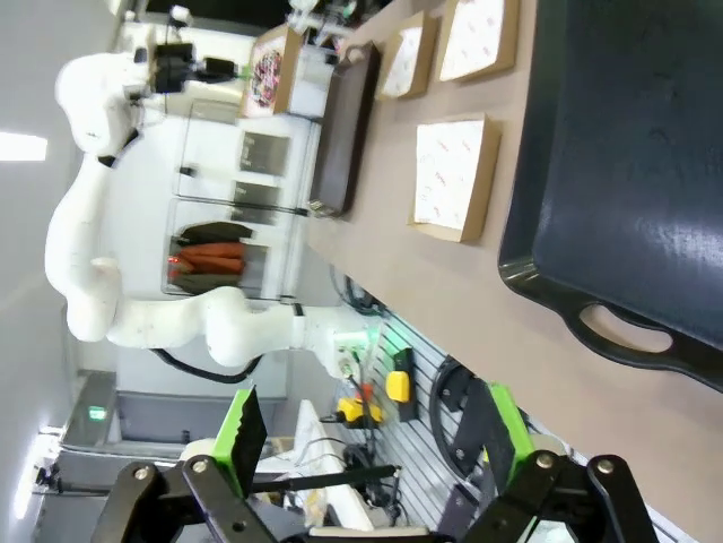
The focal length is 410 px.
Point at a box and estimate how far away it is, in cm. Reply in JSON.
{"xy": [480, 42], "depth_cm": 45.4}
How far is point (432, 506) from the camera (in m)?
0.70
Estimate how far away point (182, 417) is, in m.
4.42
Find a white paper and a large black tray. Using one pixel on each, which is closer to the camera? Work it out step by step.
White paper: at (447, 146), depth ≈ 49.7 cm
Large black tray: at (616, 220), depth ≈ 27.9 cm
Compare the depths: 27.9 < 49.7
Closer to the camera: large black tray
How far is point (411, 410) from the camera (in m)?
0.79
